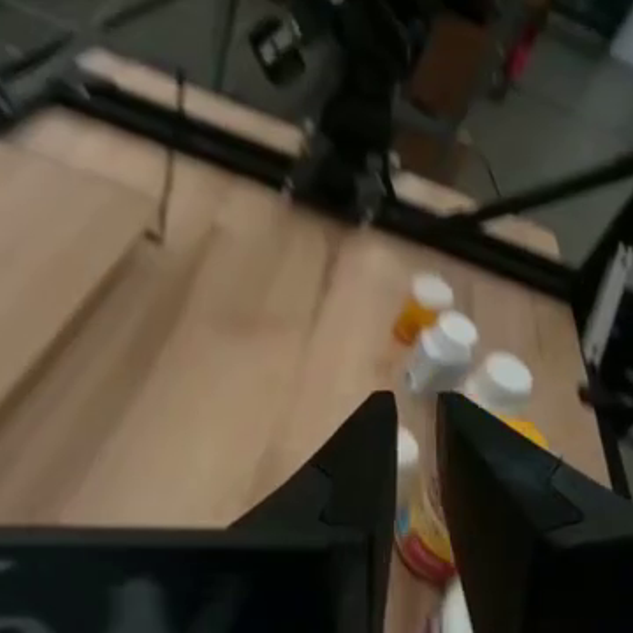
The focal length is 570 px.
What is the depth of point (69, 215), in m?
0.51
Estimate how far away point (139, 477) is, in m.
0.41
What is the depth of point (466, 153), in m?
2.79
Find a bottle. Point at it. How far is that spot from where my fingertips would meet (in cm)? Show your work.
Where the fingertips would meet: at (422, 422), depth ~ 11.0 cm
Bottle: at (429, 299), depth ~ 58.2 cm
Ahead = object depth - fingertip depth = 58.2 - 11.0 = 47.2 cm
Right of the fingertips ~ 5.2 cm
Down from the fingertips ~ -4.2 cm
Distance = sqrt(ahead**2 + right**2 + down**2) = sqrt(47.2**2 + 5.2**2 + (-4.2)**2) = 47.7 cm
